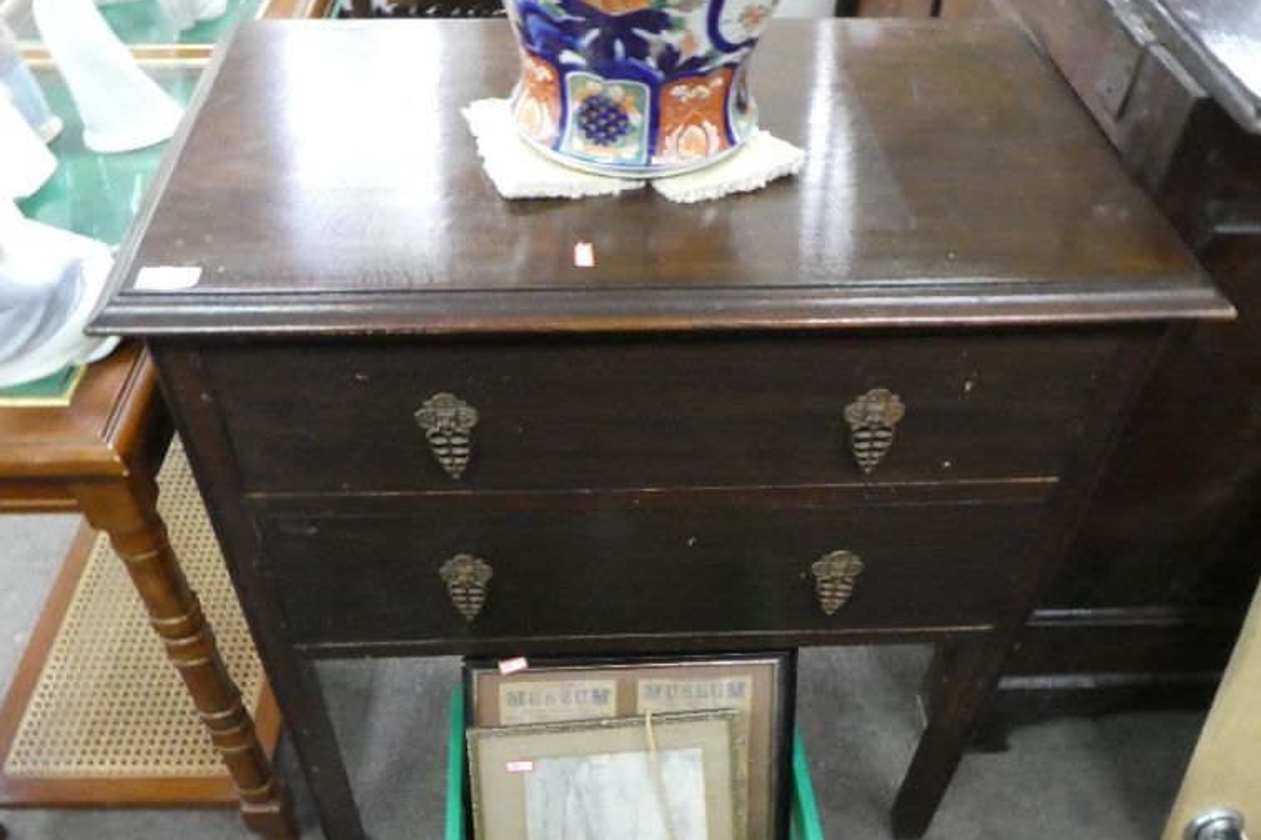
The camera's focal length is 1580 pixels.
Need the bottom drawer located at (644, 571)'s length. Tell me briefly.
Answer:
57.9 centimeters or so.
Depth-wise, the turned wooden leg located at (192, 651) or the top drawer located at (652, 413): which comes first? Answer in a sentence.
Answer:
The top drawer sits closer.
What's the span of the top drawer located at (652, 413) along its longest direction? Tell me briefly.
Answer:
60.6 centimeters, roughly.
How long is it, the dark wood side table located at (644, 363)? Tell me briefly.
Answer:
Roughly 80.7 centimeters at its longest.
